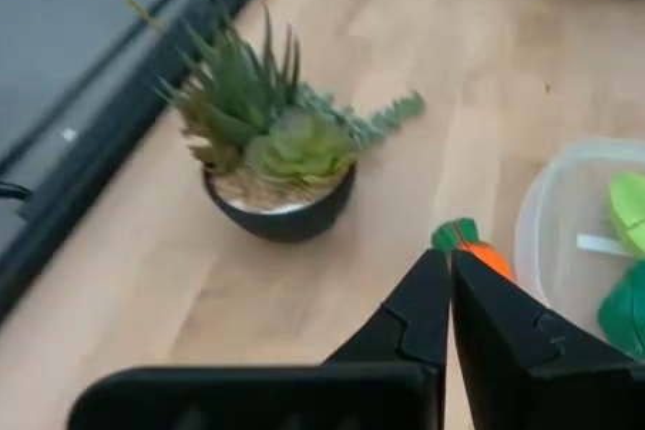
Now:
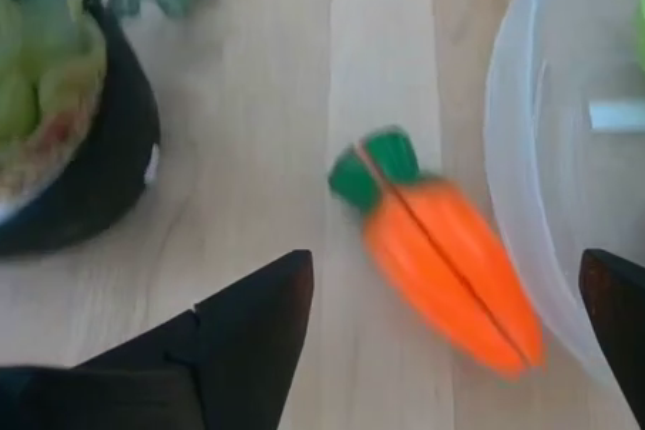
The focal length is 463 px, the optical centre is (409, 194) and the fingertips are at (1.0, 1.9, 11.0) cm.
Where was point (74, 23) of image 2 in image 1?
[347, 140]
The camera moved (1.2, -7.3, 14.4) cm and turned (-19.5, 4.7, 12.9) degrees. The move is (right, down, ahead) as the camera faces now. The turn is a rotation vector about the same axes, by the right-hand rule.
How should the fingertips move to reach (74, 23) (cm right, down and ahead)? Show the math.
Same point in image 1: (347, 140)
Lens distortion: small
Without the rotation = (347, 140) rotated by (19.5, -4.7, -12.9) degrees = (268, -12)
Disparity in x = 268 - 74 = 194 px
Pixels from centre = 268 - 409 = -141 px
Depth = (focal length * move right - pixels from centre * move ahead) / disparity = (463 * 1.2 - (-141) * 14.4) / 194 = (555.6 - (-2030.4)) / 194 = 2586 / 194 = 13.3 cm
Right of the camera = (x - centre x) * depth / focal length = (74 - 409) * 13.3 / 463 = -9.6 cm
Down from the camera = (y - centre y) * depth / focal length = (23 - 194) * 13.3 / 463 = -4.9 cm
Offset = (right, down, depth) - fingertips = (-9.6, -4.9, 13.3) - (1.0, 1.9, 11.0) = (-10.6, -6.8, 2.3) cm
Between the fingers? no
